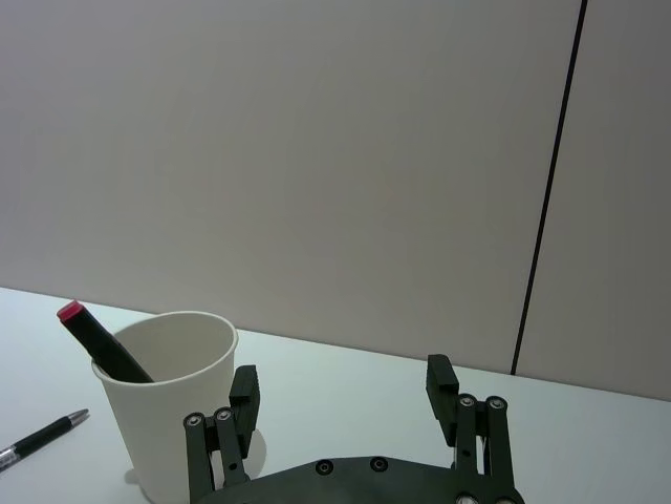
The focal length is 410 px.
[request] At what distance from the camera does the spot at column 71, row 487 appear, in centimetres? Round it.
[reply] 30 cm
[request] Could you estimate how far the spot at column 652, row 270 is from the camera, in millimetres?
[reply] 360 mm
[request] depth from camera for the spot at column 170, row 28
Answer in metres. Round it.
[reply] 0.40 m
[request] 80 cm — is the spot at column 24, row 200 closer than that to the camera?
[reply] yes
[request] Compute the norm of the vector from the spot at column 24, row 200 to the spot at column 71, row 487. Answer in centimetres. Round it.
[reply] 39 cm
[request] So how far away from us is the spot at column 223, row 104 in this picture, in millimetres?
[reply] 417 mm
